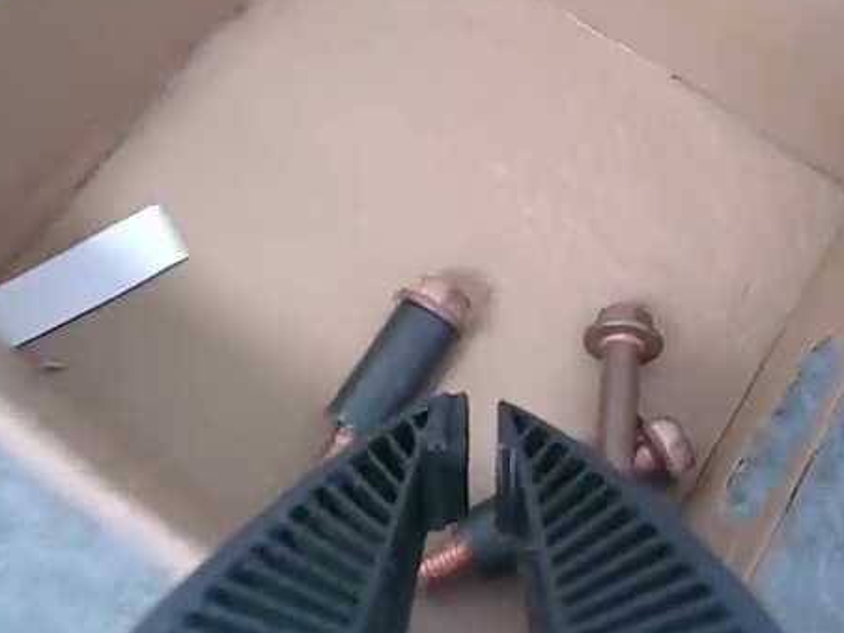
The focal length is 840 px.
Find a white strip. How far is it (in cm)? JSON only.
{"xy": [83, 275], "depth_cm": 22.0}
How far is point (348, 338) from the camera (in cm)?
22.4
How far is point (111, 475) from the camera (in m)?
0.153
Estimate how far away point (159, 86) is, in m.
0.235
